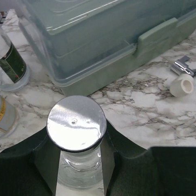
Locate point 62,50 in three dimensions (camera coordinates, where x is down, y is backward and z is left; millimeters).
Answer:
(-69, -230, 51)

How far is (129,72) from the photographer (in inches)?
16.54

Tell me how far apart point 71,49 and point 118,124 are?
0.20 metres

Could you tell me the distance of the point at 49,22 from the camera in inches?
8.06

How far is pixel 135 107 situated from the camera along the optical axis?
0.38 m

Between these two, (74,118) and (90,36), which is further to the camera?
(90,36)

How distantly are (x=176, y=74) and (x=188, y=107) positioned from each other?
0.09 meters

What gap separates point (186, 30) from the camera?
1.337 ft

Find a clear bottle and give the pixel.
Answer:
(76,126)

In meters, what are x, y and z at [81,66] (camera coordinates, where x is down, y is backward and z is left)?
(-0.054, -0.275, 0.029)

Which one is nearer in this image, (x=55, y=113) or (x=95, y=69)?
(x=55, y=113)

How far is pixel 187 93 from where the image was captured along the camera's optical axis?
1.107ft

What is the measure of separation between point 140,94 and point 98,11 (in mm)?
227

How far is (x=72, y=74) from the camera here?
10.87 inches

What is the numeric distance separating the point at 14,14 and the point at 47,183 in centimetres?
63.5

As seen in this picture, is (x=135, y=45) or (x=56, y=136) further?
(x=135, y=45)

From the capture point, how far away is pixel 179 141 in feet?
1.11

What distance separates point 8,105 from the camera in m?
0.32
